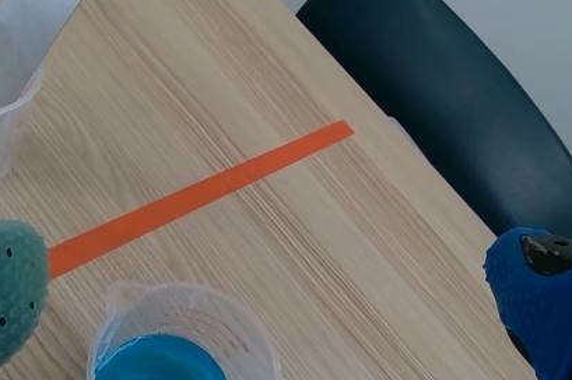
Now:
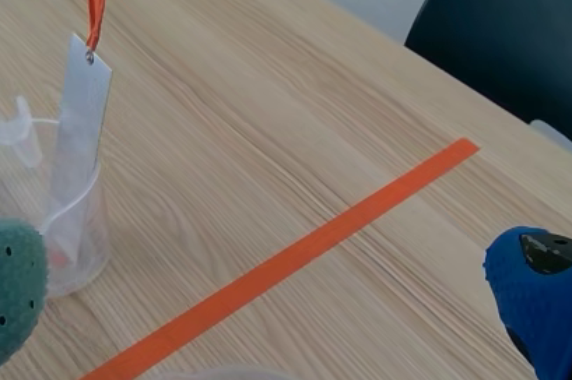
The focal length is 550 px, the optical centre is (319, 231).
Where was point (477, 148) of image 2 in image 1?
[352, 132]
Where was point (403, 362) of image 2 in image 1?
[283, 301]
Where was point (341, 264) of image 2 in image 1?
[236, 210]
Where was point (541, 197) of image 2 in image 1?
[395, 184]
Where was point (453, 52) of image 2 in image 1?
[337, 39]
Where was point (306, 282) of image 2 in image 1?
[206, 221]
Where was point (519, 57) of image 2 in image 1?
[391, 61]
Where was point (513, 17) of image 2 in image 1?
[394, 25]
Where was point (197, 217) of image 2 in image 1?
[104, 139]
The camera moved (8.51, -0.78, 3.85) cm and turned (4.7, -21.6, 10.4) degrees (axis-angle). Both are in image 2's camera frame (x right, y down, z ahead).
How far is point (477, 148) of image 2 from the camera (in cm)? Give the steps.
Same point in image 1: (352, 132)
Lens distortion: small
Without the rotation = (352, 132) rotated by (-4.7, 21.6, -10.4) degrees = (556, 147)
Disparity in x = 556 - 477 = 79 px
Pixels from centre = 556 - 319 = 237 px
Depth = (focal length * move right - pixels from centre * move ahead) / disparity = (550 * 8.51 - 237 * 3.85) / 79 = (4680.5 - 912.45) / 79 = 3768.05 / 79 = 47.7 cm
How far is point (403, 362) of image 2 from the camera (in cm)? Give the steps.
Same point in image 1: (283, 301)
Lens distortion: small
Without the rotation = (283, 301) rotated by (-4.7, 21.6, -10.4) degrees = (515, 339)
Disparity in x = 515 - 403 = 112 px
Pixels from centre = 515 - 319 = 196 px
Depth = (focal length * move right - pixels from centre * move ahead) / disparity = (550 * 8.51 - 196 * 3.85) / 112 = (4680.5 - 754.6) / 112 = 3925.9 / 112 = 35.1 cm
